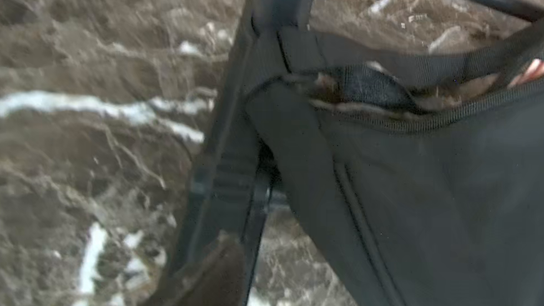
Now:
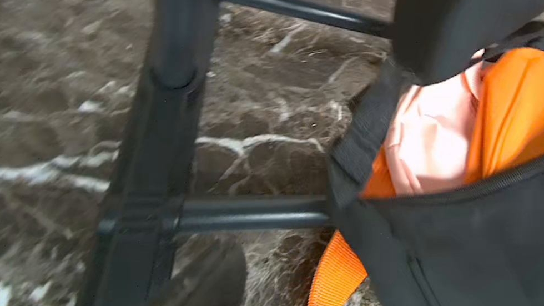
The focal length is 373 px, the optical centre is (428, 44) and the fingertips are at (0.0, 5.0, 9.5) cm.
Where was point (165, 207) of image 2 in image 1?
[256, 177]
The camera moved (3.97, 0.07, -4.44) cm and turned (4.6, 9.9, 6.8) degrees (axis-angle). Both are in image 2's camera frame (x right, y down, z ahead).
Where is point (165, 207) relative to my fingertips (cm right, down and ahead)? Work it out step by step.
Match in image 1: (256, 177)
Lens distortion: small
Without the rotation = (256, 177) rotated by (-4.6, -9.9, -6.8) degrees = (184, 254)
Disparity in y = 254 - 207 = 47 px
Pixels from centre = 254 - 44 = 210 px
Depth = (focal length * move down - pixels from centre * move ahead) / disparity = (373 * 0.07 - 210 * (-4.44)) / 47 = (26.11 - (-932.4)) / 47 = 958.51 / 47 = 20.4 cm
Right of the camera ≈ -14.4 cm
Down from the camera ≈ 8.4 cm
Offset = (right, down, depth) - fingertips = (-14.4, 8.4, 20.4) - (0.0, 5.0, 9.5) = (-14.4, 3.4, 10.9) cm
Between the fingers? no
